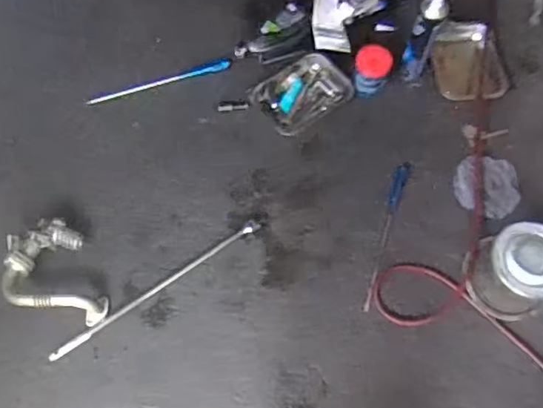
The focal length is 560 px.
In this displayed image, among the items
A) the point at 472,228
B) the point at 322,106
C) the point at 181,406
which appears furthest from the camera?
the point at 322,106

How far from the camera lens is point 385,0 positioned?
1625 millimetres

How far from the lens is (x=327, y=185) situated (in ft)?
4.711

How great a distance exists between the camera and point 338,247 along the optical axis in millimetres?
1369

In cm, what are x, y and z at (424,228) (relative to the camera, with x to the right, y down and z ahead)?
(38.1, 6.4, 138.0)

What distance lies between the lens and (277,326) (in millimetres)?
1280

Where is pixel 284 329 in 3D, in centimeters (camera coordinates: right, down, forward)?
(3.0, 29.5, 127.6)

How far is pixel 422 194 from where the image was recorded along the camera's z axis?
1.420 metres

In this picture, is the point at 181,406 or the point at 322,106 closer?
the point at 181,406

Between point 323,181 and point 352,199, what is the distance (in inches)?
3.46

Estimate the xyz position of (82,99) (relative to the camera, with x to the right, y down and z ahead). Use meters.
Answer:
(-0.495, -0.270, 1.499)

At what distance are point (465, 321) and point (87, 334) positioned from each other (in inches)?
34.04

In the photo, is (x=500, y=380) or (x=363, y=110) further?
(x=363, y=110)

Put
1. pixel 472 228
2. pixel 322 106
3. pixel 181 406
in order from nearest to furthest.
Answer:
1. pixel 181 406
2. pixel 472 228
3. pixel 322 106

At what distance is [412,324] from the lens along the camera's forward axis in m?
1.267

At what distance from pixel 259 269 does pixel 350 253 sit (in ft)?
0.739

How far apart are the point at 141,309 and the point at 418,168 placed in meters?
0.779

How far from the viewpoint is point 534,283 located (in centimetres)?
114.9

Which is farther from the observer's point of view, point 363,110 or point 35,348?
point 363,110

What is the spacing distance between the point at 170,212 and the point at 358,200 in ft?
1.564

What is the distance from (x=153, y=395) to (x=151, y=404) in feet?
0.065

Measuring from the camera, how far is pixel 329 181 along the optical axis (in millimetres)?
1442

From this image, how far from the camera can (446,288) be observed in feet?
4.242
